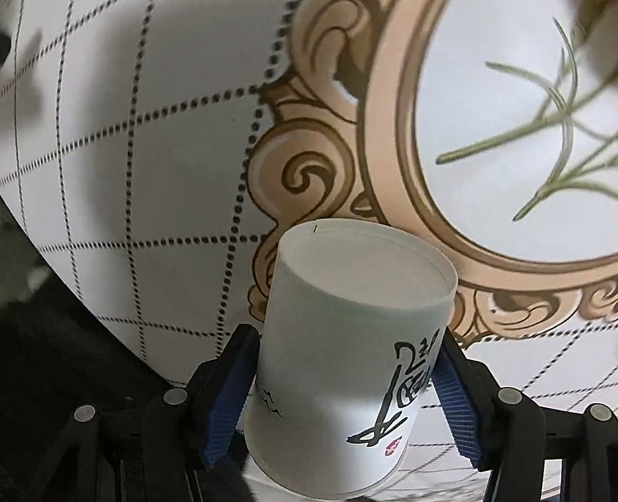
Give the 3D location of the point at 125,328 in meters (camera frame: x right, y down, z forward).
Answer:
(-0.120, 0.050, 0.188)

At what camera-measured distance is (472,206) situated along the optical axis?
0.329ft

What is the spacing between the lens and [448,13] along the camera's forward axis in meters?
0.07

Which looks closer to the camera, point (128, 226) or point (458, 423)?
point (458, 423)

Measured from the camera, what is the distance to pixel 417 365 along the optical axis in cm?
8.6

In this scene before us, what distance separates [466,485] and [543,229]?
273mm

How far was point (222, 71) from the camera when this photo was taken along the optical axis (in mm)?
95

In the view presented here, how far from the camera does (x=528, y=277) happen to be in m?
0.11

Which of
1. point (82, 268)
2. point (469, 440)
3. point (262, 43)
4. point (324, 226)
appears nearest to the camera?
point (469, 440)

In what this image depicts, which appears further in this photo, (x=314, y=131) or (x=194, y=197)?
(x=194, y=197)

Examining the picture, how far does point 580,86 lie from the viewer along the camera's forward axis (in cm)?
6.8

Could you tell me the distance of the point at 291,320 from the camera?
3.45 inches

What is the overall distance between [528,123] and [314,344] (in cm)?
9.2

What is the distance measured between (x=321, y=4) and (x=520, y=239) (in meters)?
0.10

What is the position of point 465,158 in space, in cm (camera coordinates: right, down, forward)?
(4.8, -2.9, 9.3)

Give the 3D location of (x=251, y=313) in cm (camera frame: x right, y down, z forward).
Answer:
(-2.7, 2.9, 15.0)

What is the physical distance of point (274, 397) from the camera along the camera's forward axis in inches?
3.83

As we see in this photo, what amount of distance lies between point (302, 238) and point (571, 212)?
96 mm

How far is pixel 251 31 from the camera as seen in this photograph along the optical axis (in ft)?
0.28

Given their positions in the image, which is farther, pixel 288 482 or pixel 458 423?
pixel 288 482

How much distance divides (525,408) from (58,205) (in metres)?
0.22

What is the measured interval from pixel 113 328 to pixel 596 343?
0.29 meters

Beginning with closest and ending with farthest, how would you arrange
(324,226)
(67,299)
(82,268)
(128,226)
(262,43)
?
(262,43), (324,226), (128,226), (82,268), (67,299)
